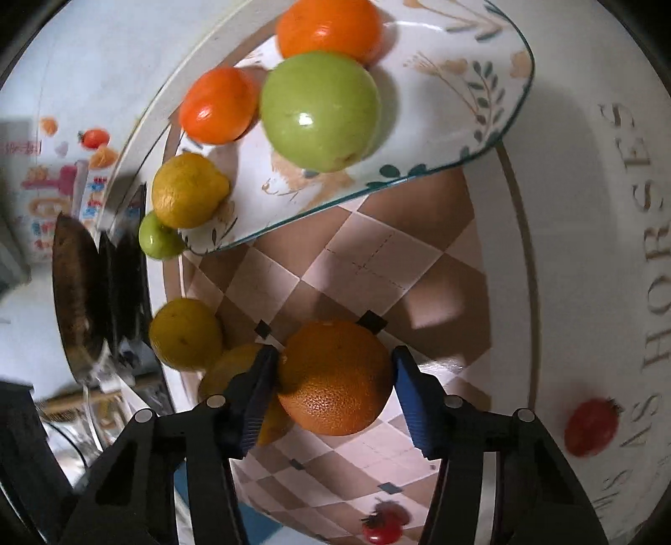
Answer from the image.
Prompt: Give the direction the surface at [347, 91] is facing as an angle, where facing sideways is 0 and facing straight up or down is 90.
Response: 39°.

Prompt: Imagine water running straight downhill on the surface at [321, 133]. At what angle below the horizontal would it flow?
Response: 49°.

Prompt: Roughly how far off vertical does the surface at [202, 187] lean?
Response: 4°.

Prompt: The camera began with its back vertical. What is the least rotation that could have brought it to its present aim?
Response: 59°.

